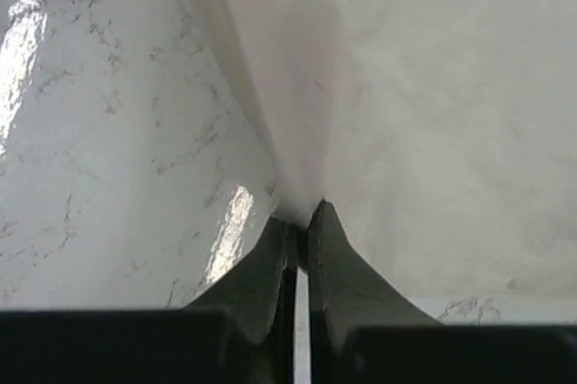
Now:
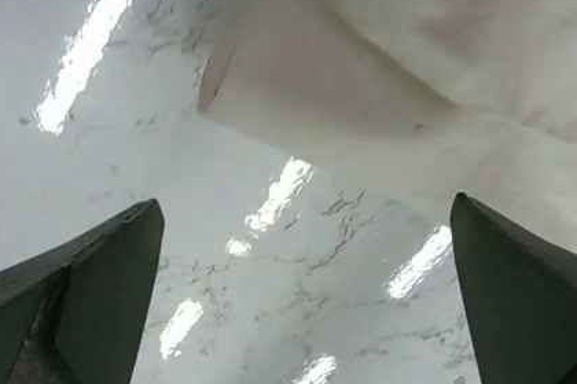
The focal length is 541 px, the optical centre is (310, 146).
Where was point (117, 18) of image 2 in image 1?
out of view
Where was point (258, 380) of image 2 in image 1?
[176, 138]
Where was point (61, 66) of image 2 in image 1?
out of view
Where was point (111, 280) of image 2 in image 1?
on the gripper
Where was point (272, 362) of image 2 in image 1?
[183, 111]
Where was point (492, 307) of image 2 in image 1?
on the gripper
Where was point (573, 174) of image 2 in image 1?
out of view
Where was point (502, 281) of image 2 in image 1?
on the gripper
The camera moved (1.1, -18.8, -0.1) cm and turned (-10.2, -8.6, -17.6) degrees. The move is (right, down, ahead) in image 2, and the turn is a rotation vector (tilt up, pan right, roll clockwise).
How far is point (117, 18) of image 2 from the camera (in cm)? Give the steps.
Match in image 1: out of view, so can't triangulate
Depth ≈ 18.8 cm
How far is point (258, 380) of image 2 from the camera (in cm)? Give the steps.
Match in image 1: (176, 138)
Lens distortion: small
With the camera's turn undone = (176, 138) rotated by (10.2, 8.6, 17.6) degrees = (280, 15)
Shift in y = 15 - 380 = -365 px
Pixels from centre = 15 - 146 = -131 px
Depth = (focal length · move down - pixels from centre · move ahead) / shift = (541 · (-18.8) - (-131) · (-0.1)) / (-365) = (-10170.8 - 13.1) / (-365) = -10183.9 / (-365) = 27.9 cm
